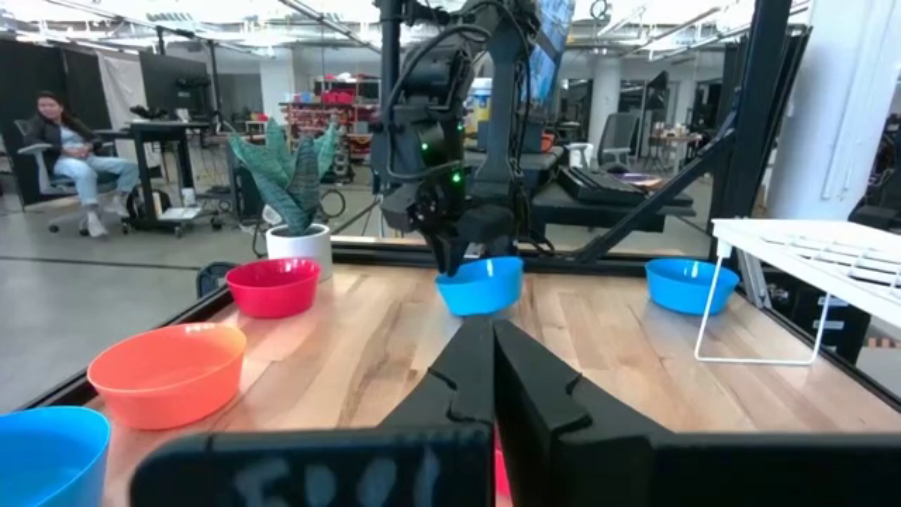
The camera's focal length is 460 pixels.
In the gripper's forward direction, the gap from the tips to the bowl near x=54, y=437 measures 0.130 m.
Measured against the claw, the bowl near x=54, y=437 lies left.
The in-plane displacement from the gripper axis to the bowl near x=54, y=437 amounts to 0.262 m to the left and 0.147 m down.
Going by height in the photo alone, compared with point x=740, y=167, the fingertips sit lower.
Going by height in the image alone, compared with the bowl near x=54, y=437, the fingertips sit higher.
